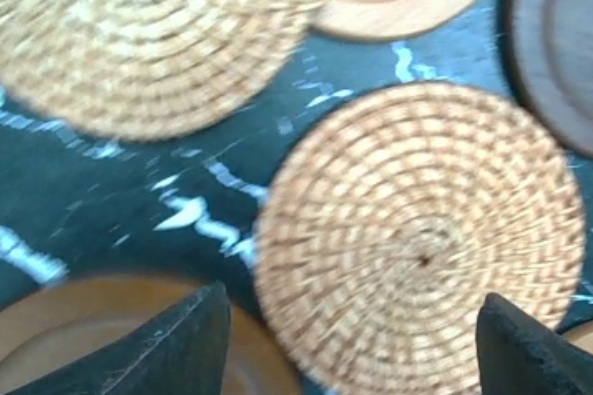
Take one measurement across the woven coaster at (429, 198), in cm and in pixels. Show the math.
Physical size ≈ 10.5 cm
Opposite edges: (291, 355), (542, 130)
Apparent size = √((542 − 291)² + (355 − 130)²) = 337 px
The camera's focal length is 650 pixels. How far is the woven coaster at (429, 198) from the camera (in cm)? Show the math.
Depth = focal length × physical size / apparent size = 650 × 10.5 / 337 = 20.3 cm
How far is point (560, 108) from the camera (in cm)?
20.1
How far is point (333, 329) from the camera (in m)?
0.203
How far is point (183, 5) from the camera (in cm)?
16.8
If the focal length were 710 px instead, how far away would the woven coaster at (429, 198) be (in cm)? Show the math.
Depth = focal length × physical size / apparent size = 710 × 10.5 / 337 = 22.1 cm
